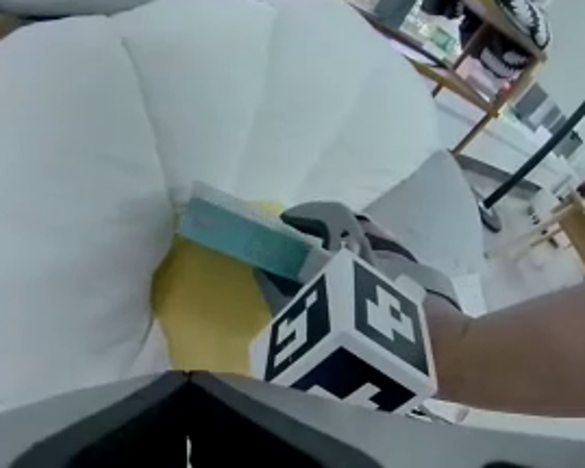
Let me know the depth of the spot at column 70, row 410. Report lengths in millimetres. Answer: about 63mm
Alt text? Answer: A gloved hand with a marker cube attached holds a teal box near a puffy white cushion.
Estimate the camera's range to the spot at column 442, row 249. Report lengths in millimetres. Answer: about 656mm
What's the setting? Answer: A cluttered indoor room
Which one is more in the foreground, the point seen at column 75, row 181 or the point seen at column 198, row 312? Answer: the point seen at column 75, row 181
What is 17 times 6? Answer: 17 times 6 is 102.
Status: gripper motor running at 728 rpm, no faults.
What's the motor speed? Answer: The gripper motor is running at 728 rpm.
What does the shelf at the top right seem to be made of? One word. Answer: Wood
